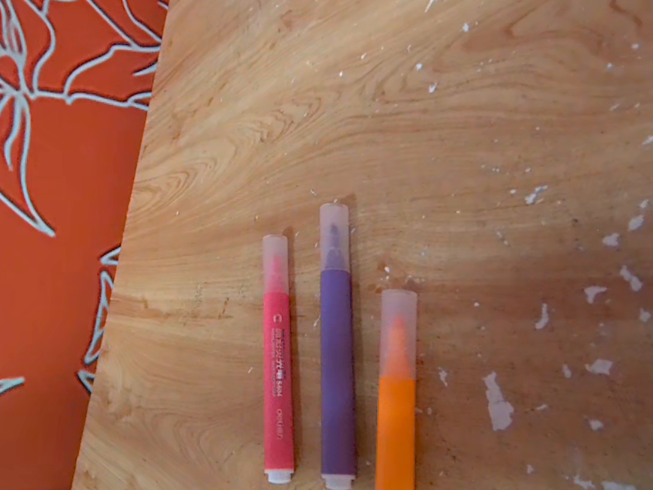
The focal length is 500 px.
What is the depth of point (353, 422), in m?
0.239
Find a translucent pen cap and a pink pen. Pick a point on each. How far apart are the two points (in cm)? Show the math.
Translucent pen cap: at (400, 300), depth ≈ 22.3 cm
Pink pen: at (275, 244), depth ≈ 31.5 cm
Difference in the image plane ≈ 6.1 cm
Depth difference = 31.5 − 22.3 = 9.2 cm
Straight-line distance = √(difference in the image plane² + depth difference²) = √(6.1² + 9.2²) = 11.0 cm
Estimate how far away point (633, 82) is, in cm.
17.1
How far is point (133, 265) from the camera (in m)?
0.548
